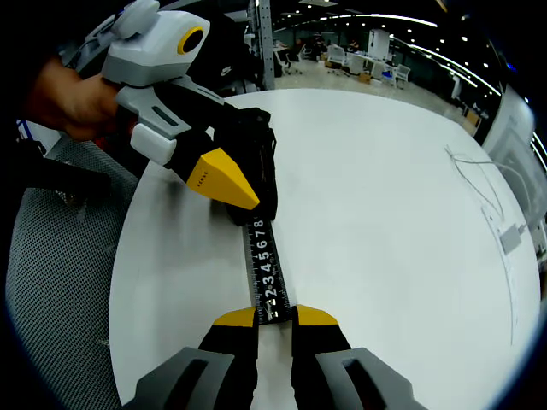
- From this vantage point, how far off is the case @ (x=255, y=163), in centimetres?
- around 14.0 cm
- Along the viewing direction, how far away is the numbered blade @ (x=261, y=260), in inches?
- around 5.2 in
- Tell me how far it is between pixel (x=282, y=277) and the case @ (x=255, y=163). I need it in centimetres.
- around 9.0 cm
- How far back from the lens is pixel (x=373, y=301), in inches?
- around 4.6 in
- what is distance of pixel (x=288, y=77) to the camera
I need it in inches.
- around 100.4 in
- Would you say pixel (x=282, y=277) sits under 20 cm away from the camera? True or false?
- true
